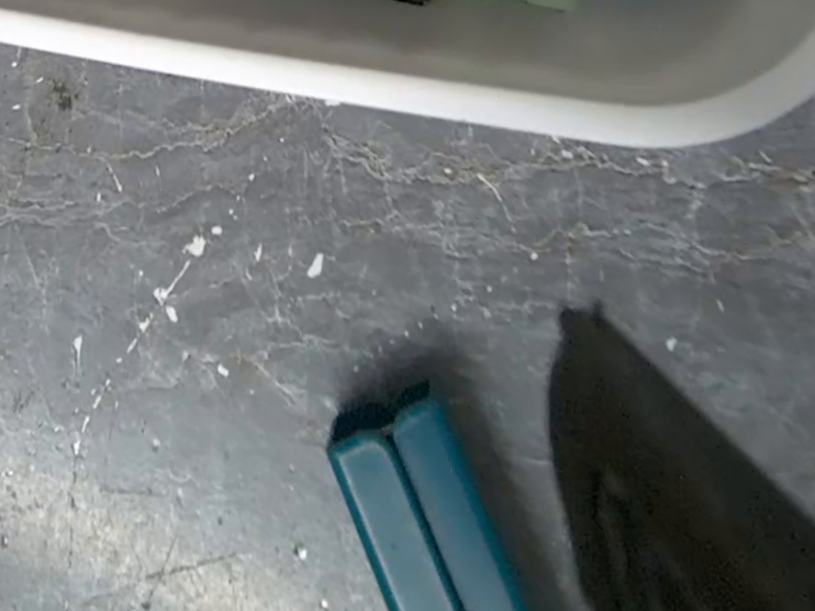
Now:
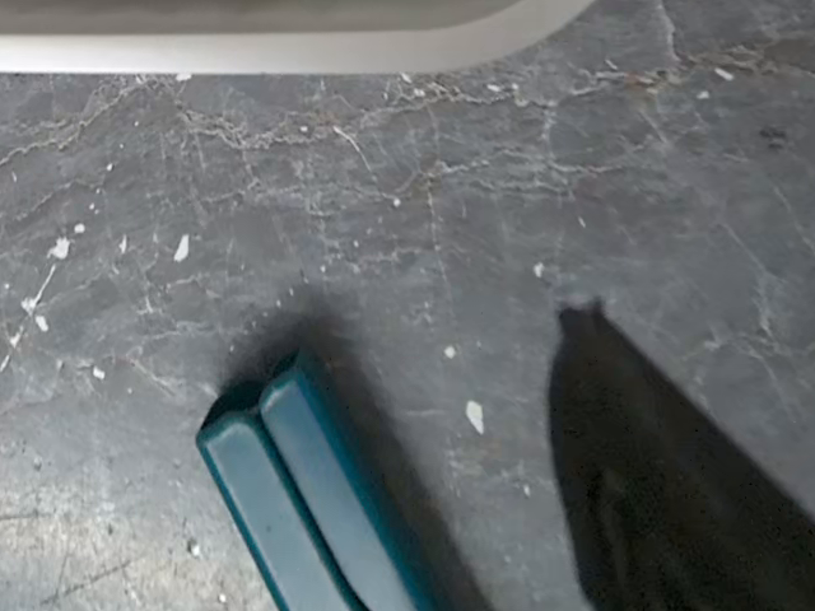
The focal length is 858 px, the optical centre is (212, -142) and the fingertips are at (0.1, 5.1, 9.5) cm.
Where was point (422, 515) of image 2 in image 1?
[531, 559]
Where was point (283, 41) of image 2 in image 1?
[436, 85]
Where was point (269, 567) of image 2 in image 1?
[389, 582]
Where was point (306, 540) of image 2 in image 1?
[429, 564]
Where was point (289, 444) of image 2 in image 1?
[419, 470]
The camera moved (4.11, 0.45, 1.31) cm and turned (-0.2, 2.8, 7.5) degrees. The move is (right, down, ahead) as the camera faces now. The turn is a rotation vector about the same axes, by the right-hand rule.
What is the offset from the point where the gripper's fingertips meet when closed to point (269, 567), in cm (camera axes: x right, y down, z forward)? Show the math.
Match in image 1: (389, 582)
Lens distortion: small
Corrected for the turn = (389, 582) rotated by (0.2, -2.8, -7.5) degrees = (436, 543)
Parallax in x = 436 - 269 = 167 px
Pixels from centre = 436 - 212 = 224 px
Depth = (focal length · move right - pixels from centre · move ahead) / parallax = (858 · 4.11 - 224 · 1.31) / 167 = (3526.38 - 293.44) / 167 = 3232.94 / 167 = 19.4 cm
Right of the camera ≈ 1.3 cm
Down from the camera ≈ 15.0 cm
From the fingertips = (right, down, depth) - fingertips = (1.3, 15.0, 19.4) - (0.1, 5.1, 9.5) = (1.2, 9.9, 9.9) cm
Between the fingers? no
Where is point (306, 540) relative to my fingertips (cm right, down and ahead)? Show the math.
Match in image 1: (429, 564)
Lens distortion: small
Corrected for the turn = (429, 564) rotated by (0.2, -2.8, -7.5) degrees = (473, 518)
Parallax in x = 473 - 306 = 167 px
Pixels from centre = 473 - 212 = 261 px
Depth = (focal length · move right - pixels from centre · move ahead) / parallax = (858 · 4.11 - 261 · 1.31) / 167 = (3526.38 - 341.91) / 167 = 3184.47 / 167 = 19.1 cm
Right of the camera ≈ 2.1 cm
Down from the camera ≈ 14.2 cm
From the fingertips = (right, down, depth) - fingertips = (2.1, 14.2, 19.1) - (0.1, 5.1, 9.5) = (2.0, 9.1, 9.6) cm
Between the fingers? no
